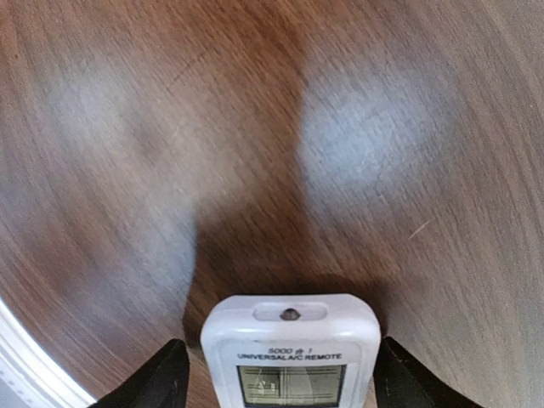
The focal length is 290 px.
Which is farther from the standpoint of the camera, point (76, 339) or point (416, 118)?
point (76, 339)

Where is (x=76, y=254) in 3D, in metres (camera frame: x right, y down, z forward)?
(-0.075, 0.019, 0.089)

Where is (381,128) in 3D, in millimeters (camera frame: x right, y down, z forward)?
(27, -19, 70)

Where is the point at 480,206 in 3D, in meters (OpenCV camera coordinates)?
(0.064, 0.001, 0.074)

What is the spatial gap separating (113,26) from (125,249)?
0.231ft

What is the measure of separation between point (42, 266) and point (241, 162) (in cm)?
10.0

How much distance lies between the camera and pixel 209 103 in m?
0.07

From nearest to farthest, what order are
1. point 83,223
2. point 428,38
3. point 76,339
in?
point 428,38 → point 83,223 → point 76,339

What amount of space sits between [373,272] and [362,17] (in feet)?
0.24

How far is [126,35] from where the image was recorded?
6.5 centimetres

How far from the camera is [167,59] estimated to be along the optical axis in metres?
0.07

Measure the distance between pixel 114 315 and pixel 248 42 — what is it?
0.352 feet

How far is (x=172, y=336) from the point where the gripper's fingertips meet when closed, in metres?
0.04

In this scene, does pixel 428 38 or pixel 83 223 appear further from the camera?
pixel 83 223

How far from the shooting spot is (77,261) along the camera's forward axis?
0.294 feet

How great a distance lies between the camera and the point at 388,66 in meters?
0.07

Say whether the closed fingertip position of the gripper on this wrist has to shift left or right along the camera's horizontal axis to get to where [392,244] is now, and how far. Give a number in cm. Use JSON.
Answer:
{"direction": "right", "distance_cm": 3.3}

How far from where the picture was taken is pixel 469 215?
0.248 feet

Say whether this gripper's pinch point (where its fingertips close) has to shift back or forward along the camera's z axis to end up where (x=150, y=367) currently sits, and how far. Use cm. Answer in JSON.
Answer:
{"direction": "back", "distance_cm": 2.2}

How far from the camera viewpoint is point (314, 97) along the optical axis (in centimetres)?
6.9

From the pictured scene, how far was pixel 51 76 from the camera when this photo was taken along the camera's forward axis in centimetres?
6.9

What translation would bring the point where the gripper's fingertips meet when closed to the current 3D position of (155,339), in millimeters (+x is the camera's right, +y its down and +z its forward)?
(-49, -1, 6)

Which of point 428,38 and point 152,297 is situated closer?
point 428,38

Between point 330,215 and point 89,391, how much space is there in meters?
0.17

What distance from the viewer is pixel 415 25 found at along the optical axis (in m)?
0.06

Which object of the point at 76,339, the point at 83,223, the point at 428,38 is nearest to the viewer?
the point at 428,38

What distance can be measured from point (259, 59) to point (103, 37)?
49 mm
